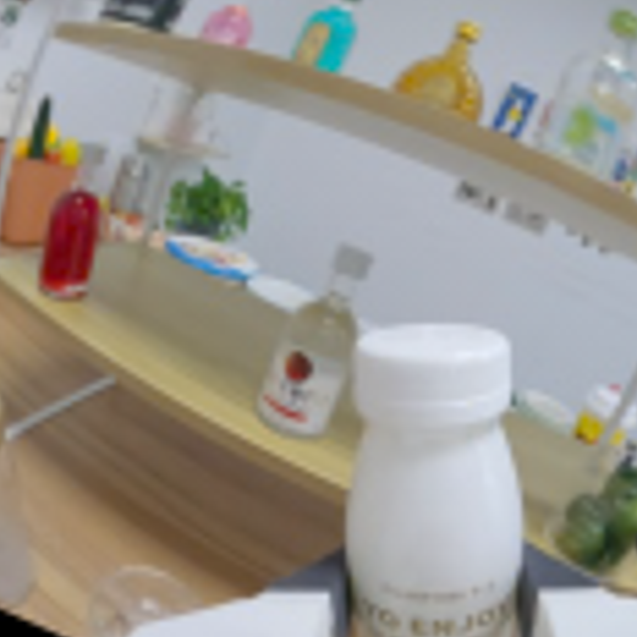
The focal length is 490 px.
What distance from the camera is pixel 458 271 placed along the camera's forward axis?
6.451 ft

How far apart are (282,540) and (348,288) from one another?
0.832 feet

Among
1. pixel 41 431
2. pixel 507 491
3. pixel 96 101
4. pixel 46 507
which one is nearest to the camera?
pixel 507 491

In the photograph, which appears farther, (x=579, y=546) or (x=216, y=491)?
(x=216, y=491)

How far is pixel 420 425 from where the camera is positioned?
86 mm

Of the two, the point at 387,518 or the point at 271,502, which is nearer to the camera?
the point at 387,518

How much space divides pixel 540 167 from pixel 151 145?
1.512 m

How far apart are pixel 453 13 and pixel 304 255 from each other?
50.83 inches

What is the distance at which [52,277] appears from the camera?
276 mm

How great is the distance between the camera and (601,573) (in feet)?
0.620

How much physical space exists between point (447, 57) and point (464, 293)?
5.823ft

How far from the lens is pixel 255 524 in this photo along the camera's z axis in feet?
1.259

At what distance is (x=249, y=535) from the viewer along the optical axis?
37.0 centimetres

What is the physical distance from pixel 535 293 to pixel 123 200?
1.686 m

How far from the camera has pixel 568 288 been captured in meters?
1.822

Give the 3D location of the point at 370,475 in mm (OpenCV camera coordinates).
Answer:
(10, 33, 96)

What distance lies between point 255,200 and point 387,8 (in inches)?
42.60

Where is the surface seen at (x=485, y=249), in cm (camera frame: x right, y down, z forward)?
(69.3, -29.1, 190.9)

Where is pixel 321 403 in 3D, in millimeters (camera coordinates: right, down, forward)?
(0, 42, 234)

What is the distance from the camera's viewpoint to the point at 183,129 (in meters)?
0.426

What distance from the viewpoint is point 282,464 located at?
0.225 metres

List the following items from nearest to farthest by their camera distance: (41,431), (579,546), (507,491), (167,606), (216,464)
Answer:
(507,491) → (579,546) → (167,606) → (41,431) → (216,464)

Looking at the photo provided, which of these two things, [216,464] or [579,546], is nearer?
[579,546]
